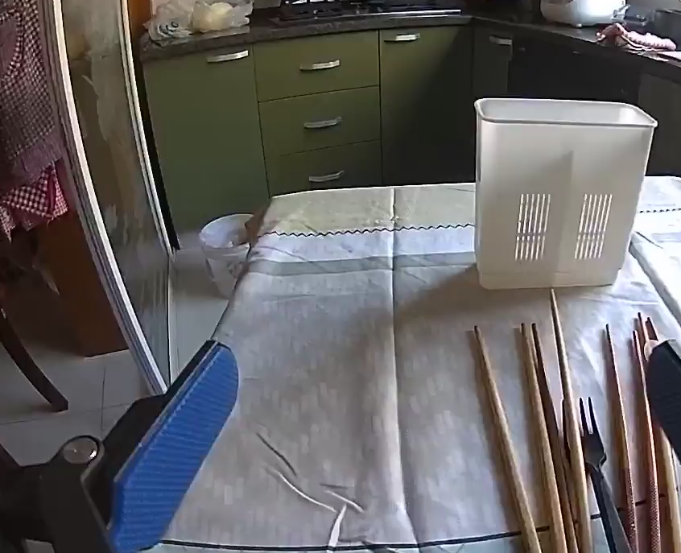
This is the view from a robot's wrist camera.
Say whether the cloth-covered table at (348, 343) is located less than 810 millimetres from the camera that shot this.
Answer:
yes
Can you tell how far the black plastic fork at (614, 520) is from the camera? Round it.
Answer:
23 centimetres
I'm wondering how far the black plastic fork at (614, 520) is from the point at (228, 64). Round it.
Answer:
170 centimetres
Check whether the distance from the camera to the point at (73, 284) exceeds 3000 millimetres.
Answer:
no
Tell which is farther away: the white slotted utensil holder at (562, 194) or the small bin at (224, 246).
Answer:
the small bin
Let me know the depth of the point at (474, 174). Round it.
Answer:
212 centimetres
